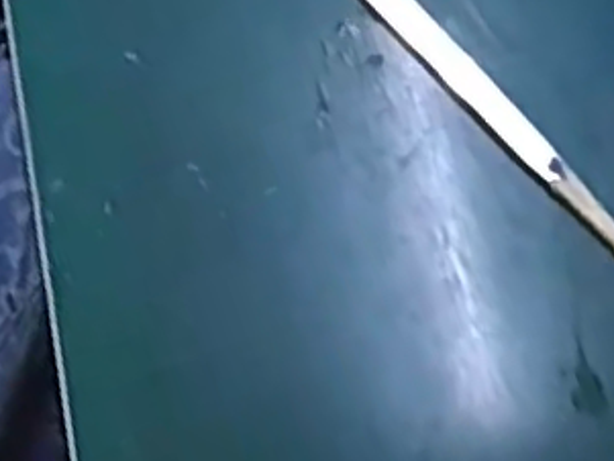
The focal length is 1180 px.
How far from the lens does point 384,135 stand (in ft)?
1.131

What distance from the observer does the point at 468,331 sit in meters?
0.327

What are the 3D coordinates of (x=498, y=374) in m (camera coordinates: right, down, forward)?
(0.053, 0.040, 0.322)

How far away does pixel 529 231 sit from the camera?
1.091 ft

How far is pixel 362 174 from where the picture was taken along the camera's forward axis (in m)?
0.343

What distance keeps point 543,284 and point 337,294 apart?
0.058 metres

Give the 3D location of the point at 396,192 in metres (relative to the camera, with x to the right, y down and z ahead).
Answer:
(0.026, -0.011, 0.340)

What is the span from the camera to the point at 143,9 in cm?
36.4

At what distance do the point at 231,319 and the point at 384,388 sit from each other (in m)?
0.048

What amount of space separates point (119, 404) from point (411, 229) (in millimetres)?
95

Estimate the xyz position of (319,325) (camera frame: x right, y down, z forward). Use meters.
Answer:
(0.004, 0.027, 0.333)

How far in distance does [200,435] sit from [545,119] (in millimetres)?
137

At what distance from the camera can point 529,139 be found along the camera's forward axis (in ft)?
1.113

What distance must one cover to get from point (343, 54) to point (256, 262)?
68 mm

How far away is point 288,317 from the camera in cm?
33.5

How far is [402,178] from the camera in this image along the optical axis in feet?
1.119

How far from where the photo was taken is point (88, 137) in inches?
13.84

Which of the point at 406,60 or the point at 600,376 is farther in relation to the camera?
the point at 406,60

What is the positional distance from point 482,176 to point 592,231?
3.5 centimetres

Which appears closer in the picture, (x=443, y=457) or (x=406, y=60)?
(x=443, y=457)
